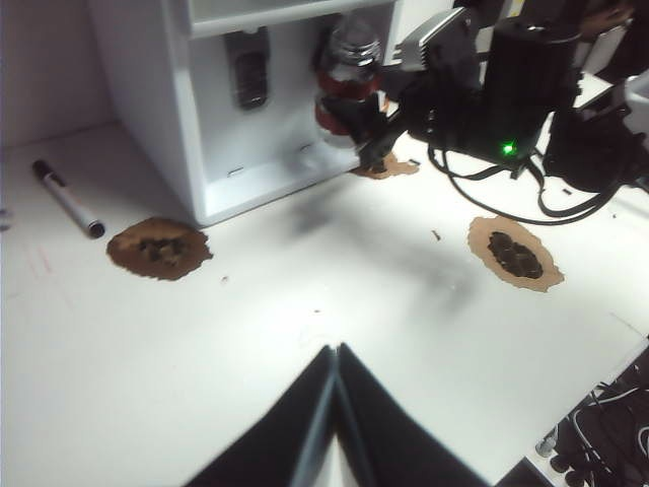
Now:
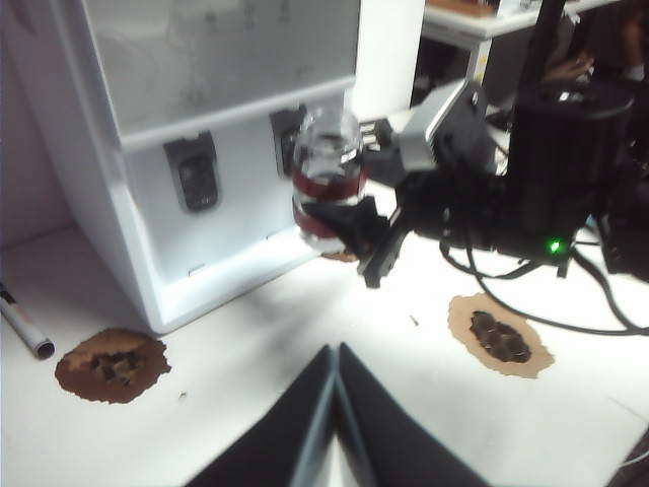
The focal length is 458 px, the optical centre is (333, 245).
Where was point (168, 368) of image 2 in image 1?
[210, 256]
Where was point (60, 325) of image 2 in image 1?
[109, 210]
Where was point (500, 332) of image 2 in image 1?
[516, 251]
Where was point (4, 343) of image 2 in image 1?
[57, 220]
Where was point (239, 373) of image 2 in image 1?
[275, 265]
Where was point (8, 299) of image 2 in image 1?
[59, 182]
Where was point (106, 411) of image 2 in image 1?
[155, 286]
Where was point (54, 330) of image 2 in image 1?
[104, 214]
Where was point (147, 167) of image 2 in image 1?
[206, 59]
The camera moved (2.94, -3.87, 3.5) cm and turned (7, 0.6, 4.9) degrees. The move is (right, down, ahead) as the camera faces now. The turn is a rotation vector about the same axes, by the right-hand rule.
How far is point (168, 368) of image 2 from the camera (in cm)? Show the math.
Match in image 1: (210, 256)
Lens distortion: small
With the camera's turn undone = (210, 256) rotated by (-7, -0.6, -4.9) degrees = (207, 323)
Shift in y = 323 - 368 = -45 px
Pixels from centre = 323 - 245 = 78 px
Depth = (focal length × move down - pixels from centre × move ahead) / shift = (458 × (-3.87) - 78 × 3.5) / (-45) = (-1772.46 - 273) / (-45) = -2045.46 / (-45) = 45.5 cm
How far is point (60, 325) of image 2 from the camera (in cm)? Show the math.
Match in image 1: (109, 210)
Lens distortion: small
With the camera's turn undone = (109, 210) rotated by (-7, -0.6, -4.9) degrees = (103, 286)
Shift in x = 103 - 60 = 43 px
Pixels from centre = 103 - 333 = -230 px
Depth = (focal length × move right - pixels from centre × move ahead) / shift = (458 × 2.94 - (-230) × 3.5) / 43 = (1346.52 - (-805)) / 43 = 2151.52 / 43 = 50.0 cm
